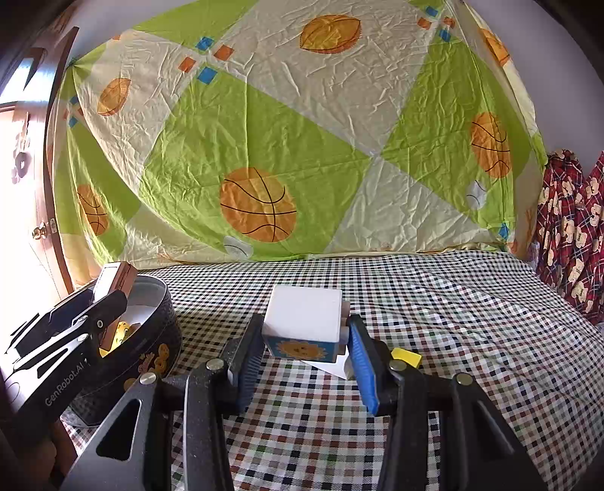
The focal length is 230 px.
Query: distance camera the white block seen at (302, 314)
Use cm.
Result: It's roughly 11 centimeters from the lens.
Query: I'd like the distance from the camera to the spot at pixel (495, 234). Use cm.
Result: Its depth is about 42 centimeters.
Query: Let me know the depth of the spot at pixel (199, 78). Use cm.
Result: Somewhere near 34 centimeters.
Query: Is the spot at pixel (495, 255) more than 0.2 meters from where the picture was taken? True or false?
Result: True.
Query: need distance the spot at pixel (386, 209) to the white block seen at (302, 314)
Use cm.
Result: Close to 39 centimeters.
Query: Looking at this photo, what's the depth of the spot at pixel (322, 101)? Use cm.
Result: That's 37 centimeters.
